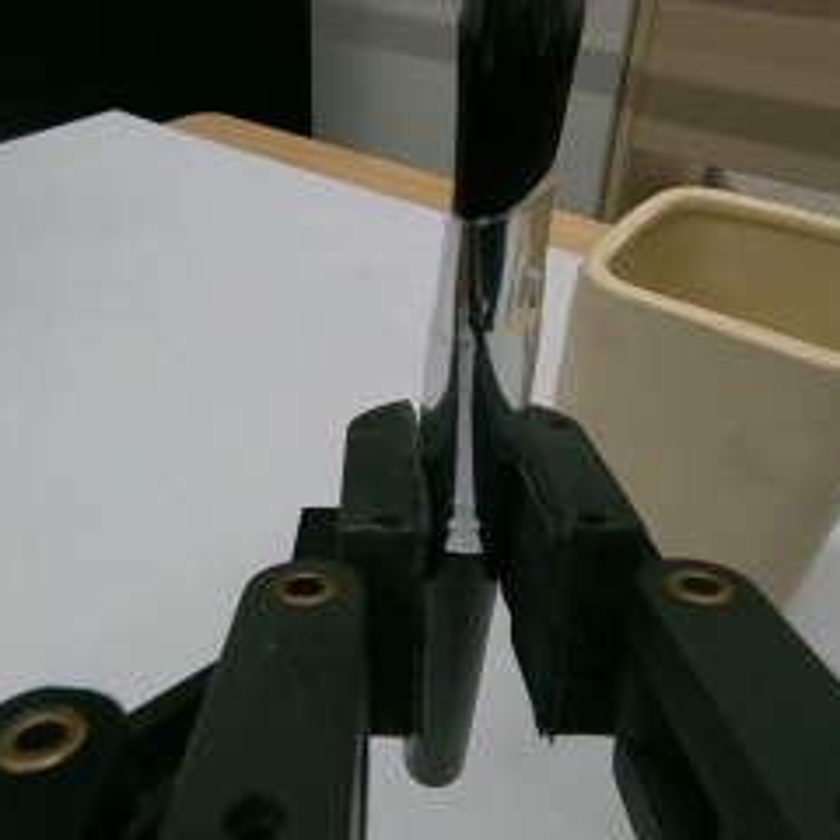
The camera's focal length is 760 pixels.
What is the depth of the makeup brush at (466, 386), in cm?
8.0
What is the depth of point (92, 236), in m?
0.455
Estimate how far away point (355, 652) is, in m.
0.060
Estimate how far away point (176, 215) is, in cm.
48.0
